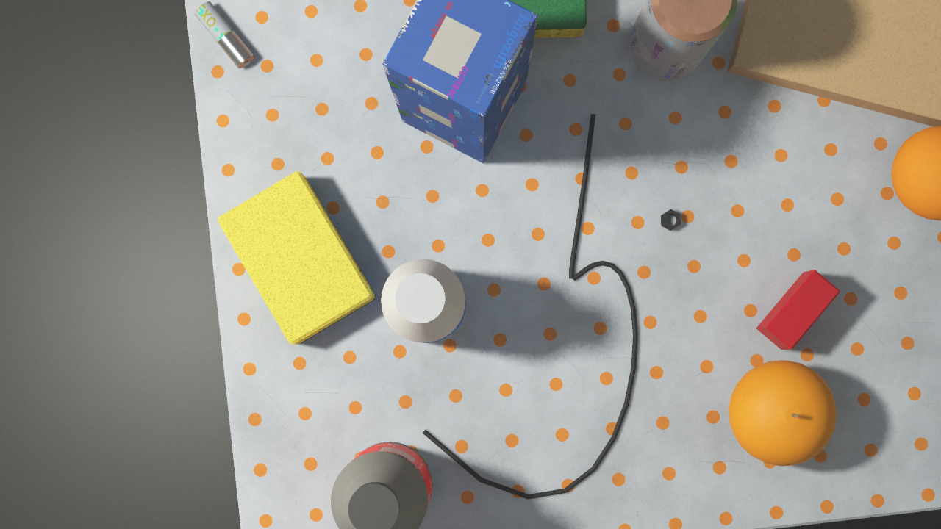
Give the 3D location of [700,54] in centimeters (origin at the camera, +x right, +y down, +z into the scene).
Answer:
(14.9, -13.6, 90.1)

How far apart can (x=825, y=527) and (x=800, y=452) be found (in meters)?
0.929

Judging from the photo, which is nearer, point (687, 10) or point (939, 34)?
point (687, 10)

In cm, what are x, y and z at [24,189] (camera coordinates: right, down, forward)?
(-58.1, -9.7, 181.6)

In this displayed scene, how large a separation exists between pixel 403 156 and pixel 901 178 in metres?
0.340

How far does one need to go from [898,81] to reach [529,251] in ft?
0.915

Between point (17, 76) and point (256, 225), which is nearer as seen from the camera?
point (256, 225)

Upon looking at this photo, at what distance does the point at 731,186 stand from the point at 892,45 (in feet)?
0.477

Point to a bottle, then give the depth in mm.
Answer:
[423,301], 832 mm

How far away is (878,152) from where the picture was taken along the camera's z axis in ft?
3.210

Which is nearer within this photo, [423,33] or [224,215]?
[423,33]

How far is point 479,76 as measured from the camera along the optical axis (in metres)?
0.781

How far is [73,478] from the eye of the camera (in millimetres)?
1794

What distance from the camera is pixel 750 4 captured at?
3.153ft

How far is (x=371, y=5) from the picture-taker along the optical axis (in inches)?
38.87

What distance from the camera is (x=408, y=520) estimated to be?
2.794 ft

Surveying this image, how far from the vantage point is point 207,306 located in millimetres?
1806

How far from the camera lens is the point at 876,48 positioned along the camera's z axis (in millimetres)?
959
